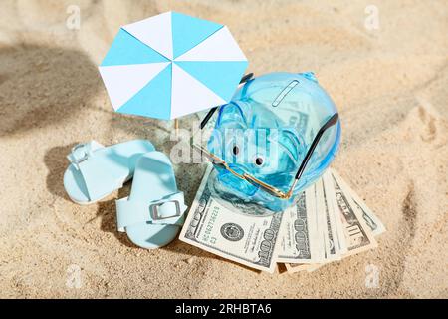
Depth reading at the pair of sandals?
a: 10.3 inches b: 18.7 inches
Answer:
b
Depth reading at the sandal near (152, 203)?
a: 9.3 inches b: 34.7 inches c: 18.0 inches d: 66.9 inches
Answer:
c
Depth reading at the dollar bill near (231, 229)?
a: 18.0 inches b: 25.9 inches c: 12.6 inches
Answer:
a
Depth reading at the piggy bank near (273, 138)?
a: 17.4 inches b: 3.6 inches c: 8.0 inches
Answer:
a
